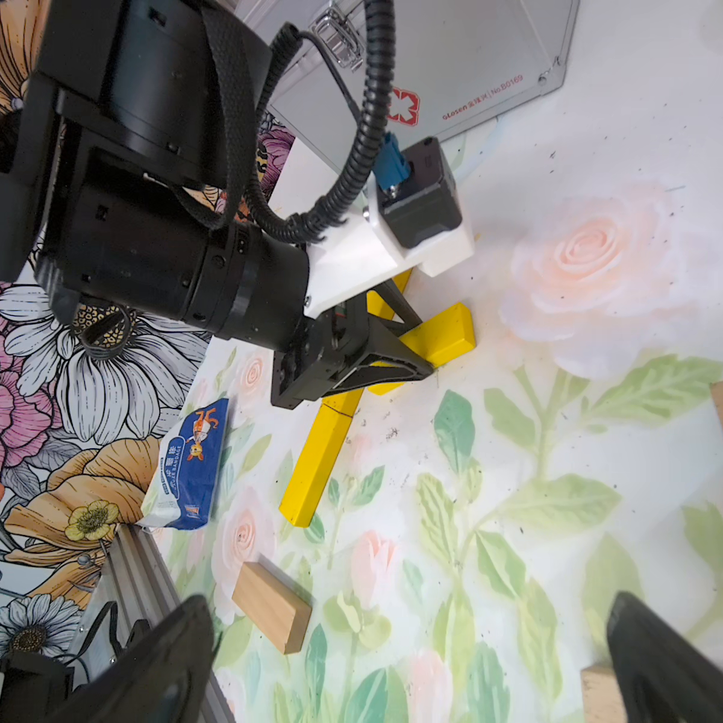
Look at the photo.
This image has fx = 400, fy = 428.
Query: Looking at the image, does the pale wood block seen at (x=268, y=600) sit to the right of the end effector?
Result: No
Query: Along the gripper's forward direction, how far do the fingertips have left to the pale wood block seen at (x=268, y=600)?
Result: 5.7 inches
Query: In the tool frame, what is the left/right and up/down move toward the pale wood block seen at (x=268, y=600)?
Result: Left by 4.3 inches, then down by 7.7 inches
